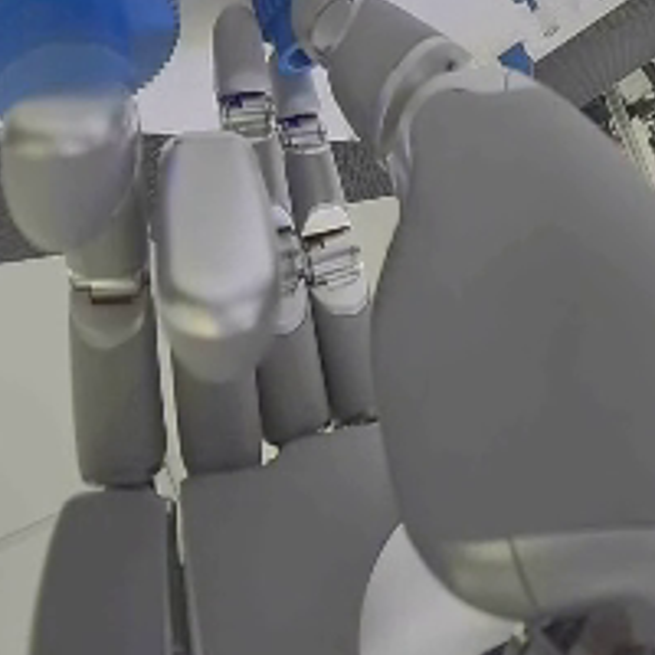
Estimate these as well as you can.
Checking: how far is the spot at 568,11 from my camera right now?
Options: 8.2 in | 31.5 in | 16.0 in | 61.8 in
8.2 in
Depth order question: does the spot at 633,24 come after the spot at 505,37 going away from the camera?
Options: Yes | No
Yes
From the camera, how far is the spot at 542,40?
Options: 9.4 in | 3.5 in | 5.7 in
9.4 in
